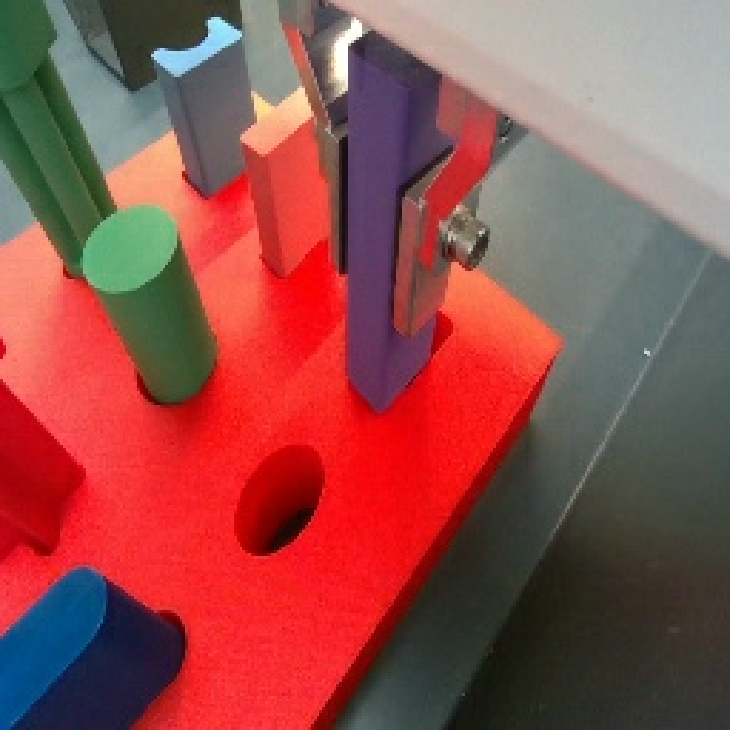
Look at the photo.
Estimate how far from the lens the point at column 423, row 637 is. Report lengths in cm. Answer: Roughly 18.8 cm.
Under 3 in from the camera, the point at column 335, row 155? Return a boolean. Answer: False
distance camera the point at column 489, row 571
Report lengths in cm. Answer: I'd say 19.9 cm.
